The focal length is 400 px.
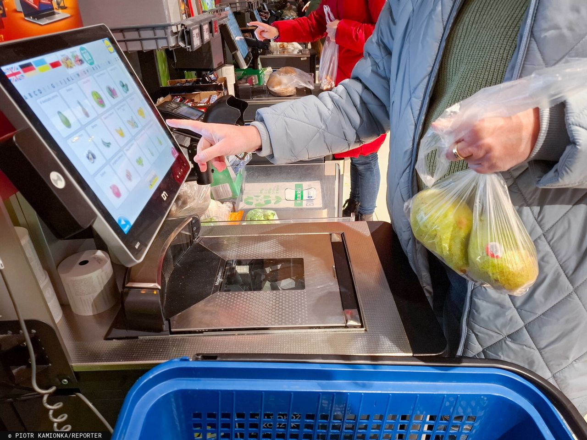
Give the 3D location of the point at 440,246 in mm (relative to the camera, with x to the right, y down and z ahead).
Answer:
(246, 44, 674)

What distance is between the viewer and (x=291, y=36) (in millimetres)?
2945

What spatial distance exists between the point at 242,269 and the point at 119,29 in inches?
28.7

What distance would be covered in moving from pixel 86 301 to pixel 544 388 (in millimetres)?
819

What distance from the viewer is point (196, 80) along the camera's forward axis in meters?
2.03

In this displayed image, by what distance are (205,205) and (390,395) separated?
772 millimetres

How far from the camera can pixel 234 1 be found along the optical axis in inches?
106

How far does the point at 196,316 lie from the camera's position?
791 millimetres

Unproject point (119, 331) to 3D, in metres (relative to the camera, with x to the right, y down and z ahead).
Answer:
(-0.34, 0.21, 0.77)

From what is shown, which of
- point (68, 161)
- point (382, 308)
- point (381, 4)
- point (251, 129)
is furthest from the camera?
point (381, 4)

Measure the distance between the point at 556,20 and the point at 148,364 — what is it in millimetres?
859

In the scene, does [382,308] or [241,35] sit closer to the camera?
[382,308]

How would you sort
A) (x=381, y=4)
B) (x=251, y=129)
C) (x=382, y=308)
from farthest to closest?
(x=381, y=4)
(x=251, y=129)
(x=382, y=308)

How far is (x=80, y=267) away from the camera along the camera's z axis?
2.65ft

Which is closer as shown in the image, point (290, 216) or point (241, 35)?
point (290, 216)

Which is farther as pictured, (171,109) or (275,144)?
(171,109)

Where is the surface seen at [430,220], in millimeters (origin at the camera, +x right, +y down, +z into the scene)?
(234, 1, 688)

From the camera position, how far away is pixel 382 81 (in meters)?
1.03

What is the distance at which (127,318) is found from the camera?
752mm

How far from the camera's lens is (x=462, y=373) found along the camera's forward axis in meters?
0.64

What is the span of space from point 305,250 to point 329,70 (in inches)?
73.0

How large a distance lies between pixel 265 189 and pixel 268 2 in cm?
556

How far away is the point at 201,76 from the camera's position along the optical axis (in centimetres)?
228
